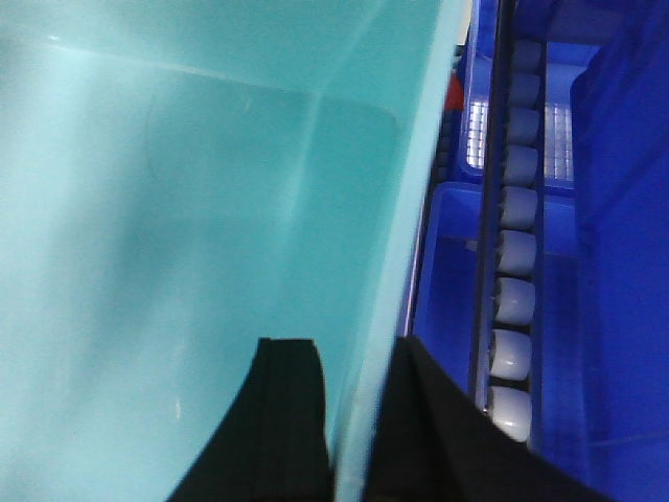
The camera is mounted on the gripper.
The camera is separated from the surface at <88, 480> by 0.20 m.
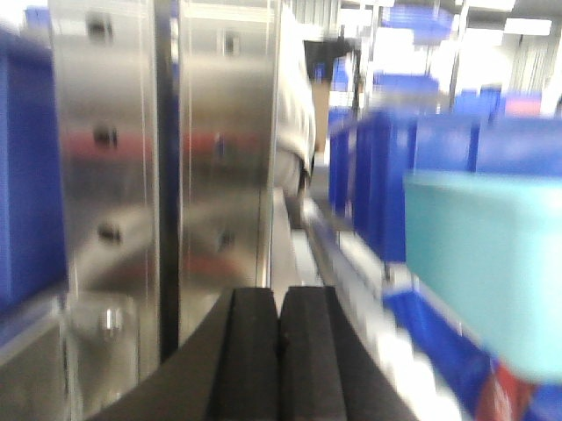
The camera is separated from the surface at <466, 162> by 0.47 m.
